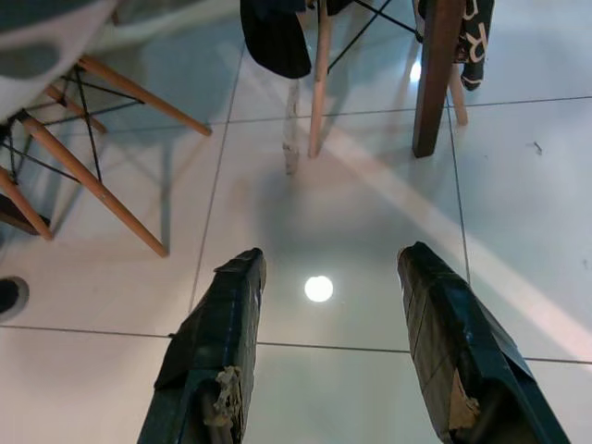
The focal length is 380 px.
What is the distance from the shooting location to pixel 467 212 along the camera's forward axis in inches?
29.58

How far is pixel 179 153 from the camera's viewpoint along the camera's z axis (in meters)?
0.953

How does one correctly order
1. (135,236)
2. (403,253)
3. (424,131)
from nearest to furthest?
1. (403,253)
2. (424,131)
3. (135,236)

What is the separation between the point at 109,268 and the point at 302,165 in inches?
19.70

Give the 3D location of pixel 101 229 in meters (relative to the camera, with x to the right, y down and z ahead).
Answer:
(-0.470, 0.030, 0.900)

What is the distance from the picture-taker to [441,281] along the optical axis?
0.253ft

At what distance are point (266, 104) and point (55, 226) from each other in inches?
24.01

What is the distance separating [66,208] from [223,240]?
1.473ft

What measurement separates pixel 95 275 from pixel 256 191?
414 mm

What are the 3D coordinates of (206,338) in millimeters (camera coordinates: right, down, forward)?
(-16, 21, 66)

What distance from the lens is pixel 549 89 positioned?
32.42 inches

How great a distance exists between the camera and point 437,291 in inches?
2.93

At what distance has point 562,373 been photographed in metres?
0.603

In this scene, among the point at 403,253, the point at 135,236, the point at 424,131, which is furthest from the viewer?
the point at 135,236

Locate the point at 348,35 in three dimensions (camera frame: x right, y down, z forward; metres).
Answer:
(0.138, -0.489, 1.009)

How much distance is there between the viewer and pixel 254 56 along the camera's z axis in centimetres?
67.5

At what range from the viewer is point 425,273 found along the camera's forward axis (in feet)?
0.274

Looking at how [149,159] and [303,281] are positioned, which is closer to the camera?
[303,281]

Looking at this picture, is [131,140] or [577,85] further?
[131,140]

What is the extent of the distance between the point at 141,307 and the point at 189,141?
423 mm

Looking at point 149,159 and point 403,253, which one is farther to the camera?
point 149,159

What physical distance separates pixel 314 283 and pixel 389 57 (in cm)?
60.3

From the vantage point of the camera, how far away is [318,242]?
0.790 meters
